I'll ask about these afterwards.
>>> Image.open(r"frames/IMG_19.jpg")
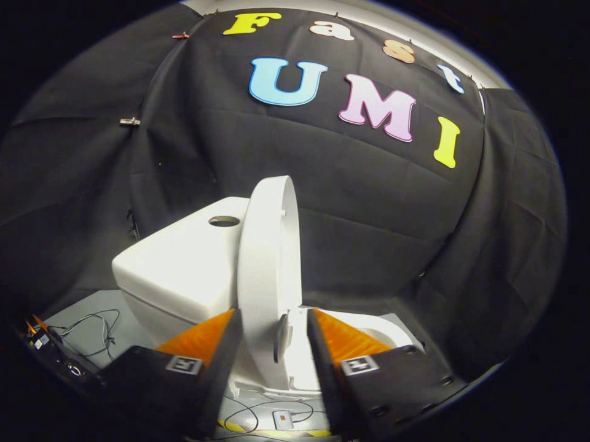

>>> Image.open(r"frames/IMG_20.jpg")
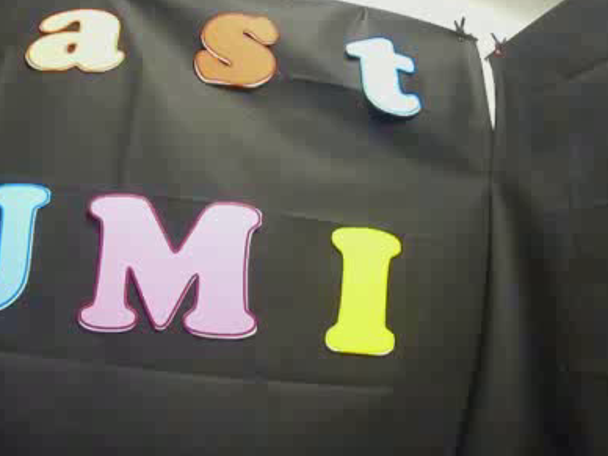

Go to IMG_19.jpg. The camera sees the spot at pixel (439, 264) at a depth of 92.9 cm.
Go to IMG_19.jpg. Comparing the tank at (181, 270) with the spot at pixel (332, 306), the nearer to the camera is the tank at (181, 270).
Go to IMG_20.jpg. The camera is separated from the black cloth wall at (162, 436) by 87.2 cm.
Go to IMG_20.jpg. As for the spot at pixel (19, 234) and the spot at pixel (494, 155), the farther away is the spot at pixel (494, 155).
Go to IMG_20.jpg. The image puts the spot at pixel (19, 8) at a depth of 115.8 cm.
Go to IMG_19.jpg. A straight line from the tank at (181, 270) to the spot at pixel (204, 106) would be 89.4 cm long.
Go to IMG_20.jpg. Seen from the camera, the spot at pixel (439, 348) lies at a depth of 109.2 cm.
